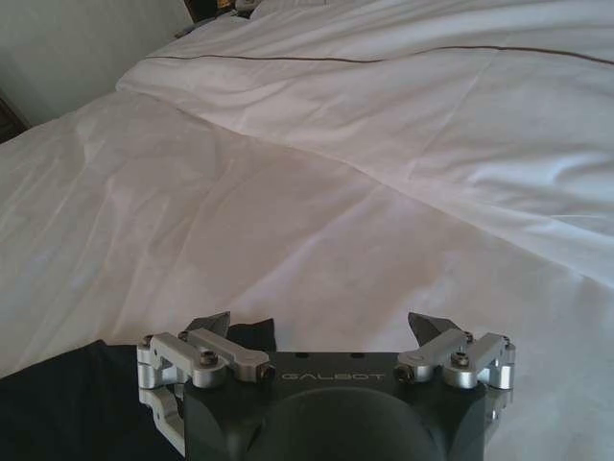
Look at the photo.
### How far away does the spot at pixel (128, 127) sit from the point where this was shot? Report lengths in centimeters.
87.5 cm

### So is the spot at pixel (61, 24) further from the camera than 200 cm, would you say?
Yes

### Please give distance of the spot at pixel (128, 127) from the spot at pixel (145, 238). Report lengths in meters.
0.489 m

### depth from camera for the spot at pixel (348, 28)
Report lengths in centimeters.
63.0 cm

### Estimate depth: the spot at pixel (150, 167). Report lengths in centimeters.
67.3 cm

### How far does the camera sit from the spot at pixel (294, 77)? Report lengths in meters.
0.591 m

